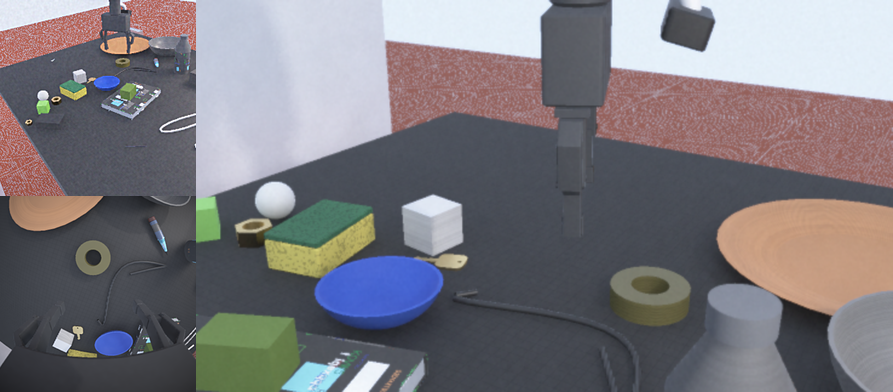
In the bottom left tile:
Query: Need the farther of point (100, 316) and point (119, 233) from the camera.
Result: point (100, 316)
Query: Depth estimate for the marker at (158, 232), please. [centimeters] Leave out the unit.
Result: 17.0
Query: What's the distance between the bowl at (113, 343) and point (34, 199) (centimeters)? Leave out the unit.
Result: 44.2
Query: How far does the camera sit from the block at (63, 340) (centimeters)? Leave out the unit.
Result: 24.7
